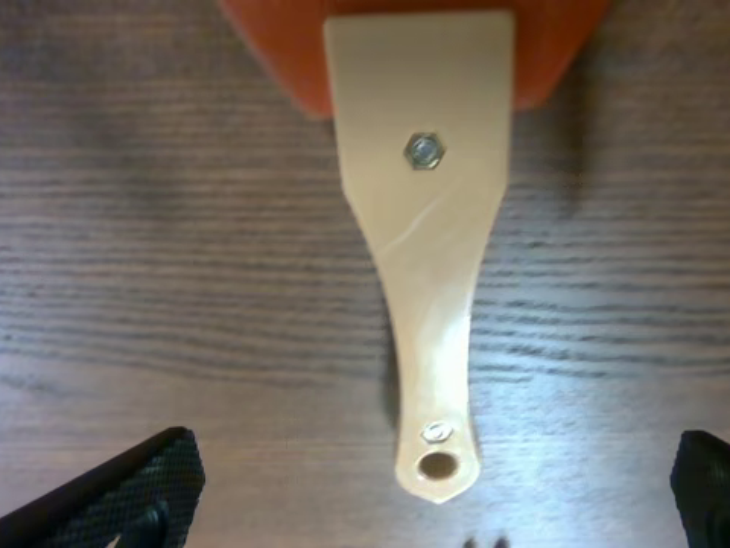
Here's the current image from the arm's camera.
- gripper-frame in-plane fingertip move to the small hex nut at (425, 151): left: 0.1 cm; up: 5.2 cm
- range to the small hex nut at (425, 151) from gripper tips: 5.8 cm
